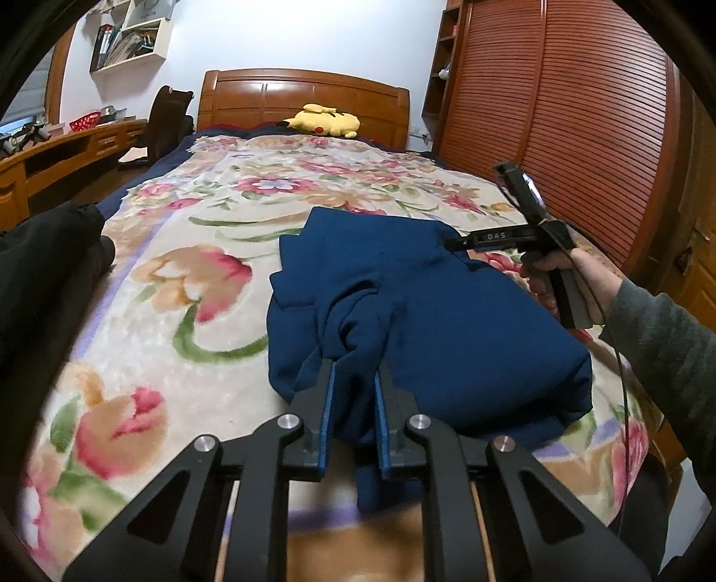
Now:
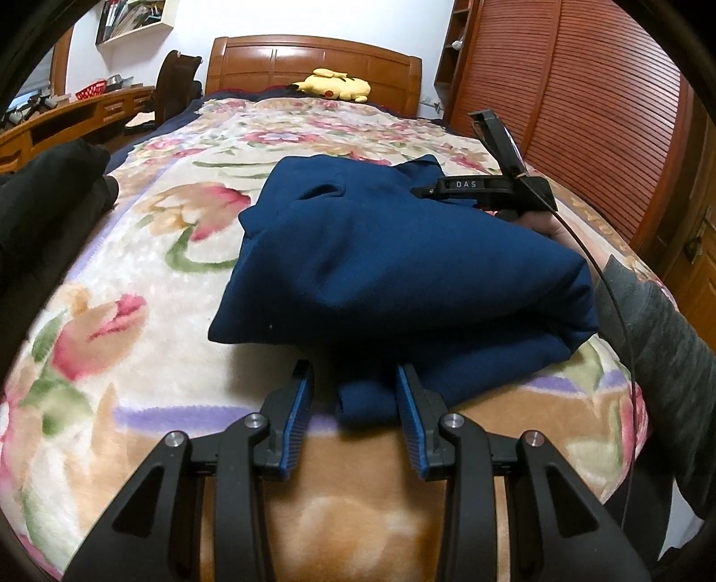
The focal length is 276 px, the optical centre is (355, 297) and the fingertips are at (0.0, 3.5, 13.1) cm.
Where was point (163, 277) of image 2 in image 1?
[175, 367]
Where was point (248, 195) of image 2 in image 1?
[249, 265]
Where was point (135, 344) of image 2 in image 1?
[162, 447]
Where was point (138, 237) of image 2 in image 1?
[141, 313]
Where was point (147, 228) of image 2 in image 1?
[149, 303]
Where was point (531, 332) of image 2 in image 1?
[536, 414]
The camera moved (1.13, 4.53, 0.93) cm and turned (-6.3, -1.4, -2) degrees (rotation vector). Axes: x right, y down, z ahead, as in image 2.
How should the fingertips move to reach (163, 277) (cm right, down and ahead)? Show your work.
In image 1: (175, 367)
Lens distortion: too large to triangulate
Depth by eye ≈ 17.2 cm
Right of the camera ≈ -14.6 cm
Down from the camera ≈ -1.5 cm
From the fingertips = (right, down, depth) − fingertips = (-14.6, -1.5, 17.2) − (0.0, 3.5, 13.1) = (-14.6, -5.0, 4.1) cm
Between the fingers? no
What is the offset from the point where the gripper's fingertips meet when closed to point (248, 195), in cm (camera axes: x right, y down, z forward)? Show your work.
In image 1: (249, 265)
Lens distortion: too large to triangulate
Depth by eye ≈ 29.3 cm
Right of the camera ≈ -12.7 cm
Down from the camera ≈ -12.0 cm
From the fingertips = (right, down, depth) − fingertips = (-12.7, -12.0, 29.3) − (0.0, 3.5, 13.1) = (-12.7, -15.5, 16.2) cm
Between the fingers? no
